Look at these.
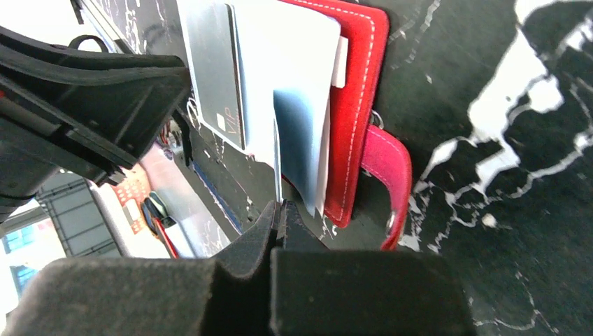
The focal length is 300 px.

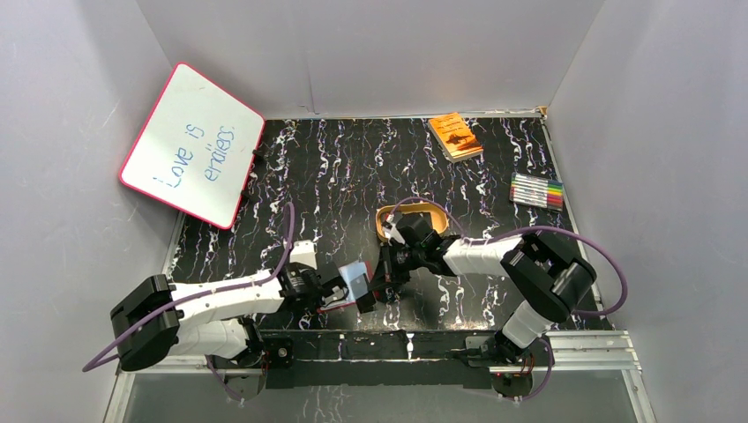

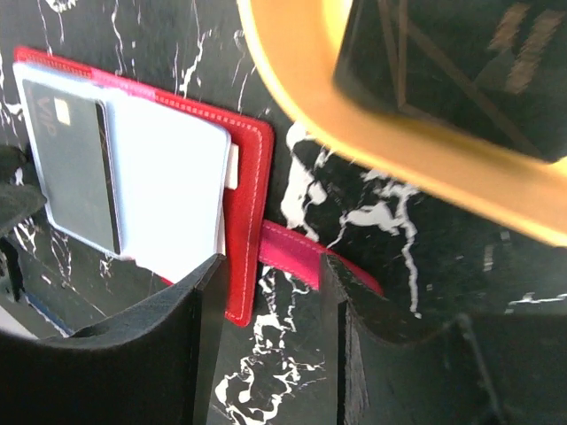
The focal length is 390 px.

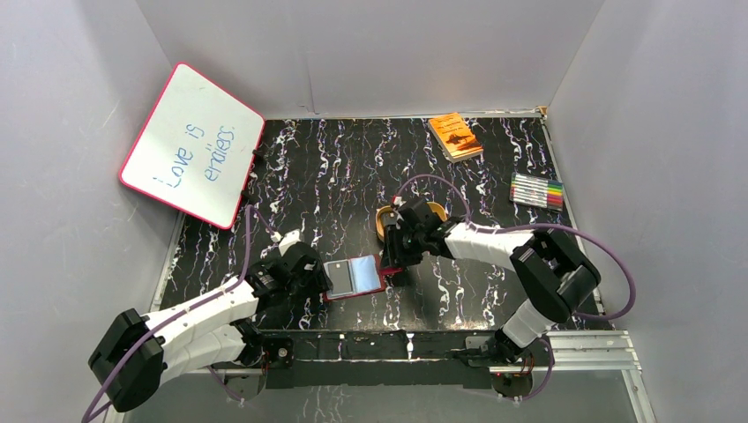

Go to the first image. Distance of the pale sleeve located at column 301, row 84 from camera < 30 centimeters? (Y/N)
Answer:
Y.
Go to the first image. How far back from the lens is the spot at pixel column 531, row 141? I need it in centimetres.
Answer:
I'd estimate 8 centimeters.
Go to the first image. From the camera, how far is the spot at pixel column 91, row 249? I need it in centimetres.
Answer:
210 centimeters or so.
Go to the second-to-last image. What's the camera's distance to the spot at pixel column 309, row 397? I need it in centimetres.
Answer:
It's roughly 20 centimeters from the lens.
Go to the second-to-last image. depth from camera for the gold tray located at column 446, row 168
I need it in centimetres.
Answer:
8 centimeters or so.
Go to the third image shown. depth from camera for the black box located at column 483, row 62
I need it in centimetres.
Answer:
It's roughly 8 centimeters from the lens.
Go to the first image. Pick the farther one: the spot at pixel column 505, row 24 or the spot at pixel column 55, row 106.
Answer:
The spot at pixel column 55, row 106.
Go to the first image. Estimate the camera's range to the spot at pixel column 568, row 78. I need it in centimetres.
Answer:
It's 7 centimeters away.
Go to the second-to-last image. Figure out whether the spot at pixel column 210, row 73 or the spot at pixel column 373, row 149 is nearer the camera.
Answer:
The nearer one is the spot at pixel column 373, row 149.
